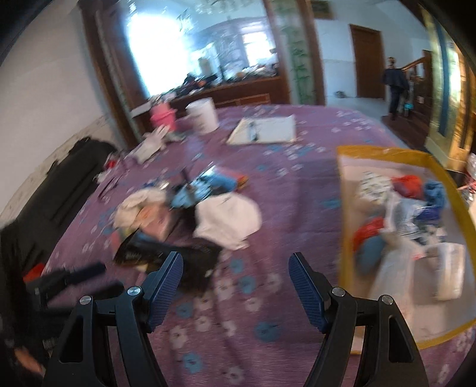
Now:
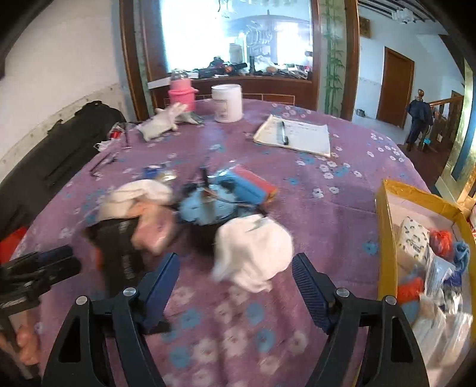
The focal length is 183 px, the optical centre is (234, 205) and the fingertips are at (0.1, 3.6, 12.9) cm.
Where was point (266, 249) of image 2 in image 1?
[235, 215]
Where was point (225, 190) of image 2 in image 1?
[203, 182]
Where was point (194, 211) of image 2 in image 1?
[181, 200]
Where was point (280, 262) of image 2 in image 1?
[249, 223]
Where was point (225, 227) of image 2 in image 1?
[200, 203]
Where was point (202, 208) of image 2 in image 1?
[187, 197]
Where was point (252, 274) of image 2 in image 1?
[228, 236]
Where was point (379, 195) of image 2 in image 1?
[337, 161]
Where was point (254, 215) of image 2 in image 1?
[223, 194]
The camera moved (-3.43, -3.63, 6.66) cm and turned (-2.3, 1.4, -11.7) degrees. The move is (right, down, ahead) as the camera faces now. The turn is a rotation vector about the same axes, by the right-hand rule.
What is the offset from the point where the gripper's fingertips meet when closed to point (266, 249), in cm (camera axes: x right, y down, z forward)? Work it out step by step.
In image 1: (235, 215)
Lens distortion: small
Corrected for the turn = (235, 215) rotated by (2.3, -1.4, 11.7) degrees = (229, 207)
Disparity in y = 207 − 249 = -42 px
Pixels from centre = 207 − 205 = 2 px
Depth = (focal length × move down − pixels from centre × move ahead) / disparity = (183 × (-3.63) − 2 × 6.66) / (-42) = (-664.29 − 13.32) / (-42) = -677.61 / (-42) = 16.1 cm
Right of the camera ≈ 2.9 cm
Down from the camera ≈ 4.0 cm
From the fingertips = (right, down, depth) − fingertips = (2.9, 4.0, 16.1) − (0.1, 3.6, 12.9) = (2.8, 0.4, 3.2) cm
Between the fingers? no
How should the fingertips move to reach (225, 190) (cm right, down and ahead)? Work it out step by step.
In image 1: (203, 182)
Lens distortion: small
Corrected for the turn = (203, 182) rotated by (2.3, -1.4, 11.7) degrees = (204, 168)
Disparity in y = 168 − 190 = -22 px
Pixels from centre = 168 − 205 = -37 px
Depth = (focal length × move down − pixels from centre × move ahead) / disparity = (183 × (-3.63) − (-37) × 6.66) / (-22) = (-664.29 − (-246.42)) / (-22) = -417.87 / (-22) = 19.0 cm
Right of the camera = (x − centre x) × depth / focal length = (225 − 234) × 19.0 / 183 = -0.9 cm
Down from the camera = (y − centre y) × depth / focal length = (190 − 205) × 19.0 / 183 = -1.6 cm
From the fingertips = (right, down, depth) − fingertips = (-0.9, -1.6, 19.0) − (0.1, 3.6, 12.9) = (-1.0, -5.2, 6.1) cm
Between the fingers? no
